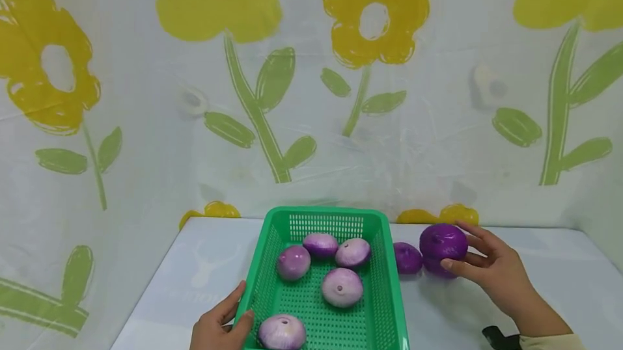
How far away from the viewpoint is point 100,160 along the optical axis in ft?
1.614

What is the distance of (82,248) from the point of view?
45.2 centimetres

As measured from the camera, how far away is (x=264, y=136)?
0.685 meters

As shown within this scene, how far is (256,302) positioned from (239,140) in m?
0.380

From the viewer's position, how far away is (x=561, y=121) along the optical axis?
0.631m

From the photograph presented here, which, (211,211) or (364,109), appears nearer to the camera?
(364,109)

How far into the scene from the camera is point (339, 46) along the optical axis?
57.1 centimetres

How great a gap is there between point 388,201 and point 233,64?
49.4 cm

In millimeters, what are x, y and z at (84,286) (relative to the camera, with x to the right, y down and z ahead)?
(-355, 194, 462)

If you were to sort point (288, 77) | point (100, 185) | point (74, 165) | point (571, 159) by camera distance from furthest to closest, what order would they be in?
point (571, 159), point (288, 77), point (100, 185), point (74, 165)

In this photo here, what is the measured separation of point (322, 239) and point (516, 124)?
1.564ft

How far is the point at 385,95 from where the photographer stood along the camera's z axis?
611 mm

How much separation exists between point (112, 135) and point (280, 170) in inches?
13.75

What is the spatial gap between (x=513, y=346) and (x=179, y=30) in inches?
32.03

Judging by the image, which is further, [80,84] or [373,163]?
[373,163]

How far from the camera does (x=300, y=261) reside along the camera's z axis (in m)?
0.618

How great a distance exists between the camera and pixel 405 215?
2.533 ft

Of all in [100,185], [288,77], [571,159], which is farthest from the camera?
[571,159]

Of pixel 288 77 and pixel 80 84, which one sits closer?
pixel 80 84

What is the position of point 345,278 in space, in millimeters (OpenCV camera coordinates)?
(64, 217, 569)

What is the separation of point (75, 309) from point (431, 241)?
576mm

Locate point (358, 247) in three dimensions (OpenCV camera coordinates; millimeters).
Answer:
(99, 169, 636)

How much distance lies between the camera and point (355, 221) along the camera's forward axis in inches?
26.87
